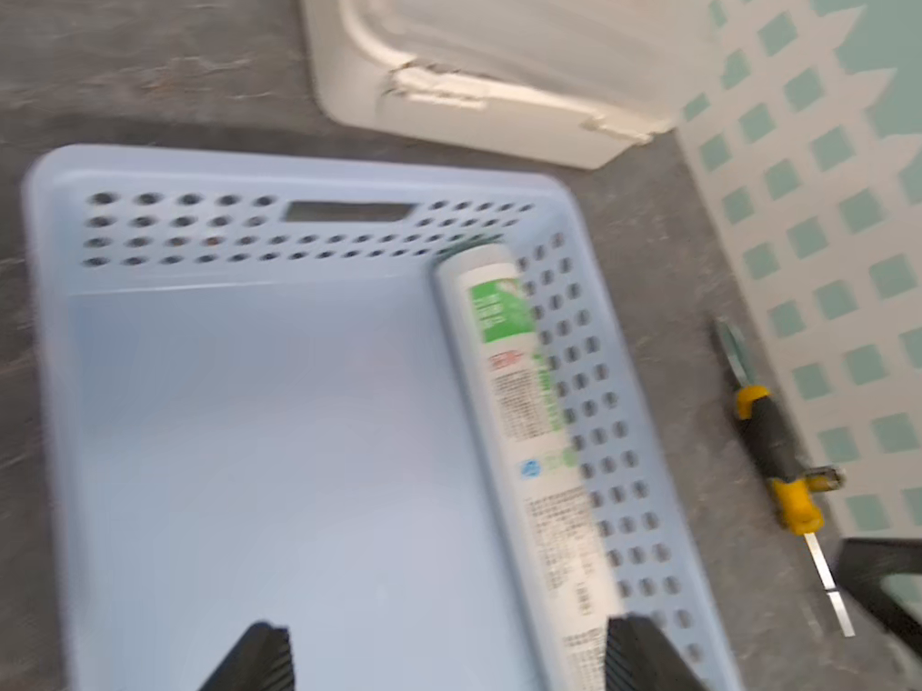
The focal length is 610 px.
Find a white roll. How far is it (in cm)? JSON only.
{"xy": [537, 486], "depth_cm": 31.2}
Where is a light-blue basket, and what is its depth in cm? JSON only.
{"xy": [271, 468], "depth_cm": 28.4}
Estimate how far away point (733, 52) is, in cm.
62.1
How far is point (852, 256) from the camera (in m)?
0.547
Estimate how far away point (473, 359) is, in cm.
33.2
